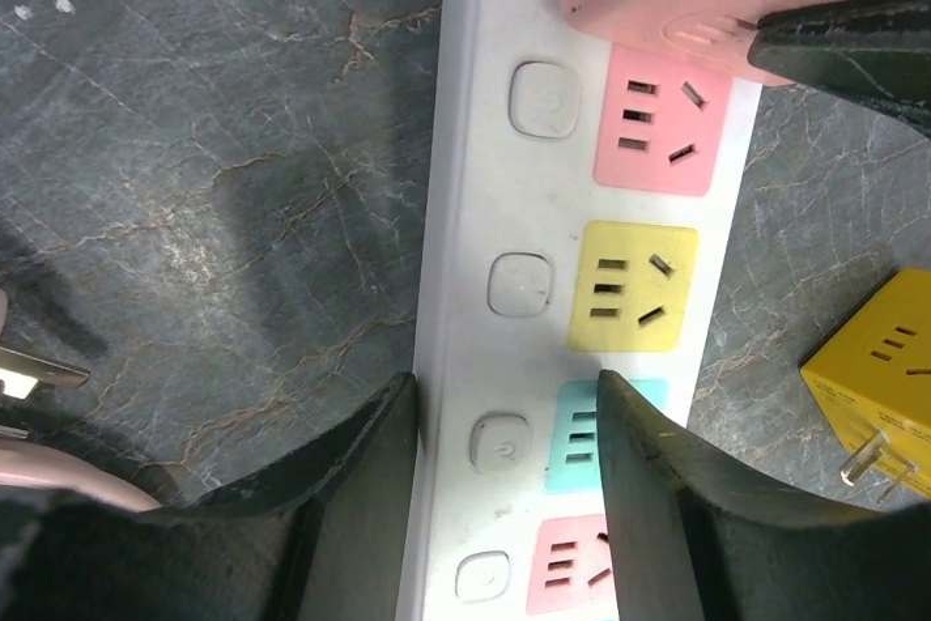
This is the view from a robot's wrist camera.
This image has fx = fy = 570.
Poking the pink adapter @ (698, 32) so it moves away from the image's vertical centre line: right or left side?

Left

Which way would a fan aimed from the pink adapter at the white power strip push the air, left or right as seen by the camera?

Left

